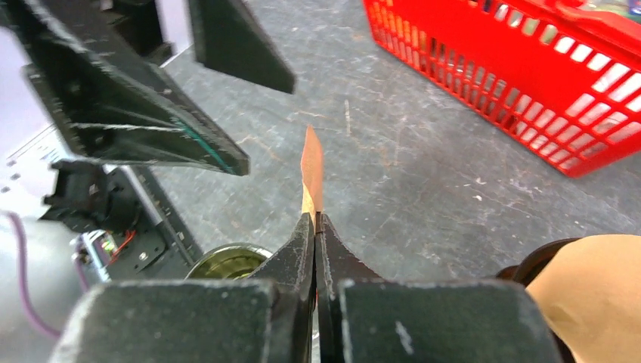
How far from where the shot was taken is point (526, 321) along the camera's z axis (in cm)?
3.2

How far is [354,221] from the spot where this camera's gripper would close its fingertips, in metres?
0.327

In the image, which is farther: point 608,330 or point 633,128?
point 633,128

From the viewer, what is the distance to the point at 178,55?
669mm

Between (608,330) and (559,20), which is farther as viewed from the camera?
(559,20)

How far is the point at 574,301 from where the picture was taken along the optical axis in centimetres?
18.4

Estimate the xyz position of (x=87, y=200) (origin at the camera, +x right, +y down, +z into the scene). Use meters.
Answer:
(-0.307, 0.024, 0.427)

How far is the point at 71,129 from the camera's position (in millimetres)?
148

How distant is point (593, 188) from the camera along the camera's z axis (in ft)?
1.378

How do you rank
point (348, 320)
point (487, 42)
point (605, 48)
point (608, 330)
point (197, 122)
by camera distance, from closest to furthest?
1. point (348, 320)
2. point (197, 122)
3. point (608, 330)
4. point (605, 48)
5. point (487, 42)

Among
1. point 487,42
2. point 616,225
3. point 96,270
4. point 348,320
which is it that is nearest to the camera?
point 348,320

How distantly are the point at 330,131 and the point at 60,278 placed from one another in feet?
1.673

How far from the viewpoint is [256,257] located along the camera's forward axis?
0.272m

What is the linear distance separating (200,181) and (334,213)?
9.33 inches

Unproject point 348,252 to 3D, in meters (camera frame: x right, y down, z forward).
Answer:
(0.009, 0.021, 0.097)

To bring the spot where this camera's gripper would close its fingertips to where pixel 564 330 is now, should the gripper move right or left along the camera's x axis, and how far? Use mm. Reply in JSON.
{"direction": "right", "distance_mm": 138}

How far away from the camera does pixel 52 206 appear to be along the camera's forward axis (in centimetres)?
39.9

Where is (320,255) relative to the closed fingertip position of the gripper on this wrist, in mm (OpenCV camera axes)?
(3, 4, -55)

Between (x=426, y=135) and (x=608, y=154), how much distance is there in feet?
0.702

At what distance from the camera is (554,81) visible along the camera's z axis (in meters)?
0.322

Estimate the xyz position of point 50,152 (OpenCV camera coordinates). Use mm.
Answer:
(-533, -59, 639)

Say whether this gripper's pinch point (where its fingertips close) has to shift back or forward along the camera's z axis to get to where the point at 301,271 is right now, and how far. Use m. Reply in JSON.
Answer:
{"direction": "back", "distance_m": 0.068}

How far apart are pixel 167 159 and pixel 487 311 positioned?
16.7 centimetres

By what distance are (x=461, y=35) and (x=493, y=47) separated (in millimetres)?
42

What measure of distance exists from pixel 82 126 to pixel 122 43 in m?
0.047

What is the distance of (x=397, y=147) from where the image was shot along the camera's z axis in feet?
1.628
